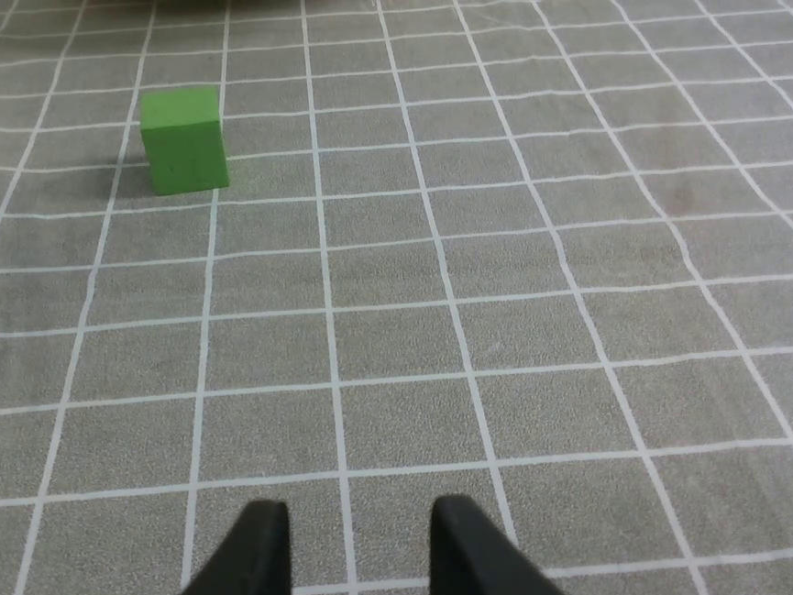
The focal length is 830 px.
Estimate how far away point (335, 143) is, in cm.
39.6
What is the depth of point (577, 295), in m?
0.312
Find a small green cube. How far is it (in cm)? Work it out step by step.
Pixel: (184, 140)
Endpoints: (176, 89), (190, 192)
Size in the image = sqrt((190 - 176)^2 + (192 - 89)^2) = 104 px
Physical size ≈ 4.4 cm
Distance from the camera = focal length * physical size / size in the image = 830 * 4.4 / 104 = 35.1 cm
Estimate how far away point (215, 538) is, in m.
0.246
